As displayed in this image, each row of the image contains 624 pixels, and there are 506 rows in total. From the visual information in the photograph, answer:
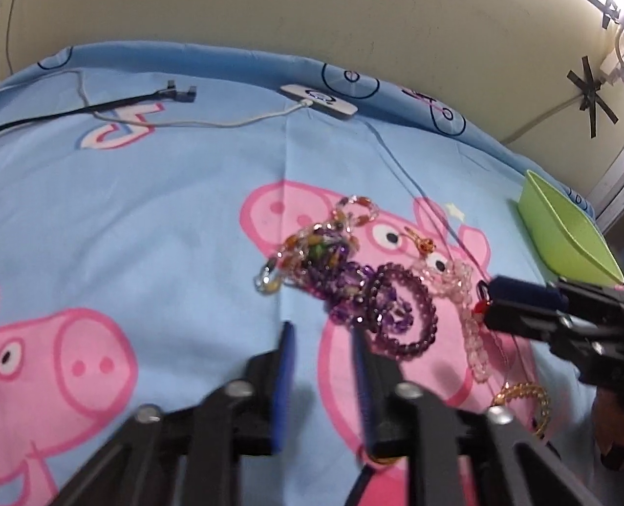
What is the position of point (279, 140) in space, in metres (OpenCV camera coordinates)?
(-0.029, -0.101, 0.257)

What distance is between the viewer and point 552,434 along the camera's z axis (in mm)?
134

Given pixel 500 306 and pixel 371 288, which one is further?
pixel 371 288

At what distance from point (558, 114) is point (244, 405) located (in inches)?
25.59

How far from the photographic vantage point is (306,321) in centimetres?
15.1

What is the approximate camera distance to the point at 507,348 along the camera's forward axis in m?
0.176

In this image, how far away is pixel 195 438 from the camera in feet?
0.184

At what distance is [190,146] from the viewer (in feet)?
0.718

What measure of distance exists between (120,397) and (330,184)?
8.01 inches

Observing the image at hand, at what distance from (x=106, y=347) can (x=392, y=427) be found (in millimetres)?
121

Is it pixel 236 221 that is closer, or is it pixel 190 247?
pixel 190 247

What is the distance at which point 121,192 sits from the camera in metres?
0.167

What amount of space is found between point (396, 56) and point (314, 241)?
0.337 meters

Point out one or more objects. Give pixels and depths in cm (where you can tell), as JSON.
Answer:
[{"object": "dark purple bead bracelet", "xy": [403, 313]}, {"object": "lime green plastic tray", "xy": [566, 237], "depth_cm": 23.4}, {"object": "pale pink bead strand", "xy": [468, 314]}, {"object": "gold bead bracelet", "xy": [525, 394]}]

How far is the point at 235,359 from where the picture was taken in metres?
0.126

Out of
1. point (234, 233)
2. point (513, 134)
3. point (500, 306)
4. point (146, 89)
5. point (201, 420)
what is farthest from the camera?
point (513, 134)

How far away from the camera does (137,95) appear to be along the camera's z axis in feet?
0.814

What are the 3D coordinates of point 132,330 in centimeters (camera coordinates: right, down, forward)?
(-8.3, 3.5, 11.8)
